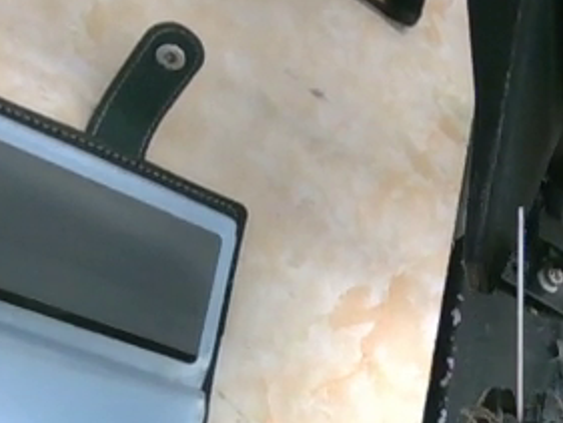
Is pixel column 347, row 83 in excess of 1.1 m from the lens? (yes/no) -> No.
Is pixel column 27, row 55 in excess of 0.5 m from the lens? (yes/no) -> No.
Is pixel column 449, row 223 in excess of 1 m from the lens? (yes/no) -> No.
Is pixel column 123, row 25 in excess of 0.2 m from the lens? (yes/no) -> Yes.
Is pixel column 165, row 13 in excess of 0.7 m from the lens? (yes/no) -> No.
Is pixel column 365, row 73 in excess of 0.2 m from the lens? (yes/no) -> Yes.
